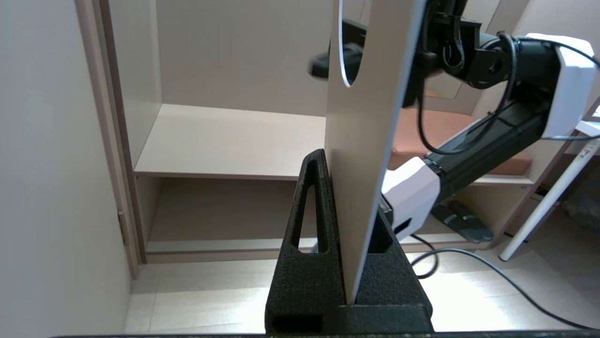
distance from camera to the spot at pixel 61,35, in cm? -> 51.7 centimetres, roughly.
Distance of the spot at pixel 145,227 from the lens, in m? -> It's about 0.966 metres away.
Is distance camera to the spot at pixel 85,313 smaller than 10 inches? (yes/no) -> no
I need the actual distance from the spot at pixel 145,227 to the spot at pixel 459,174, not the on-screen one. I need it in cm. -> Close to 91.4 centimetres.
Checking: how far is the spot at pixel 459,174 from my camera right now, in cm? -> It's roughly 46.0 centimetres from the lens.
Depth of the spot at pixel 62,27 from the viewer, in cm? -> Depth: 51.8 centimetres.
